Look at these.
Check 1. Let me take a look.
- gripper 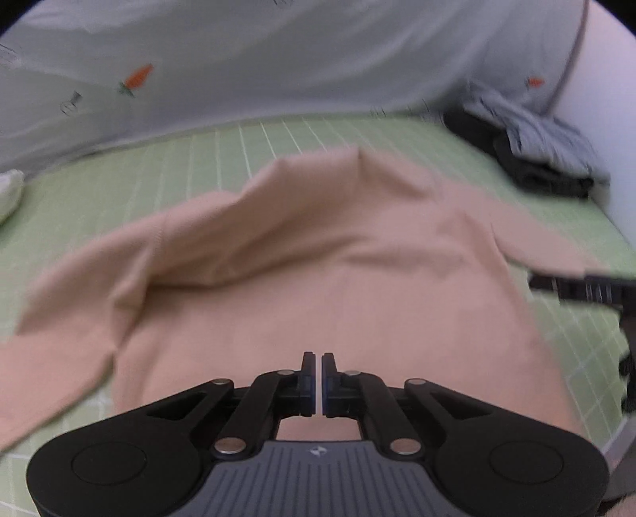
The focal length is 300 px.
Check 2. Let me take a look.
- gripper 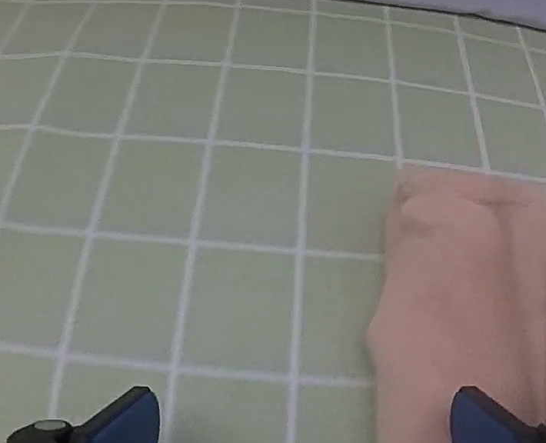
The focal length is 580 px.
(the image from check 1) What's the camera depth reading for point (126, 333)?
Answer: 20.0 cm.
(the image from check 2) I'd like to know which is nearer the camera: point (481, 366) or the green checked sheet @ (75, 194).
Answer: Point (481, 366).
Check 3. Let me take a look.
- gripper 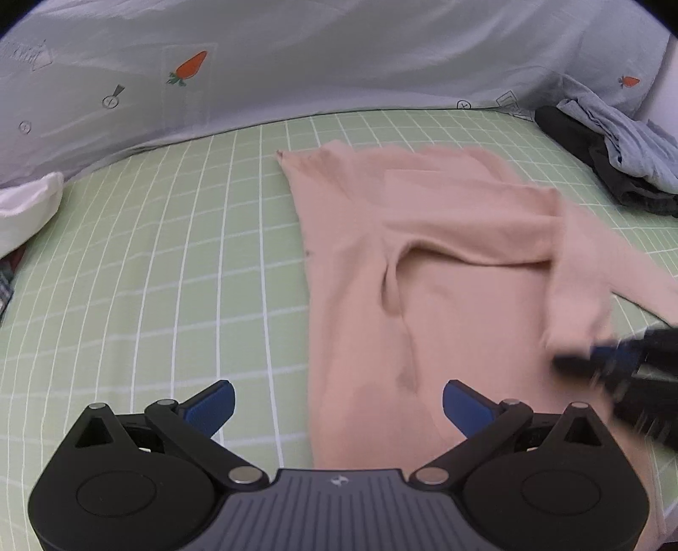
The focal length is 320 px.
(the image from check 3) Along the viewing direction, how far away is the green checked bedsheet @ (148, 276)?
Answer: 25.9 cm.
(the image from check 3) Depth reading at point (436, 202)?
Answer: 28.6 cm.
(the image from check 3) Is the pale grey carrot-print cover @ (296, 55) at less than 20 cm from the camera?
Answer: No.
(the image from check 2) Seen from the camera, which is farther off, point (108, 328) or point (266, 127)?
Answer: Point (266, 127).
